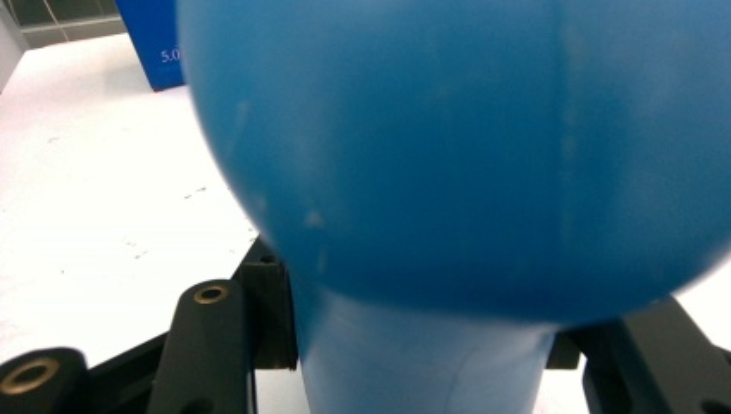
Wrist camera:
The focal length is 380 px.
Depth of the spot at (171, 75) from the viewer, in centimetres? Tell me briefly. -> 37.1 cm or so.
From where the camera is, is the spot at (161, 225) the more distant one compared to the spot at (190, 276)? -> Yes
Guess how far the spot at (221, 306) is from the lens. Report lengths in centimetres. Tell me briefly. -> Close to 7.0 cm.
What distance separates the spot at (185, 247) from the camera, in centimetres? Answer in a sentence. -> I'd say 21.6 cm.
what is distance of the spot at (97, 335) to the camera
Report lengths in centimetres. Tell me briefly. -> 17.5 cm or so.
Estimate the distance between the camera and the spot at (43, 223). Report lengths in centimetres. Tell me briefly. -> Estimated at 23.5 cm.
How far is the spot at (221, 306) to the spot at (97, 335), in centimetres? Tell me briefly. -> Around 15.1 cm.
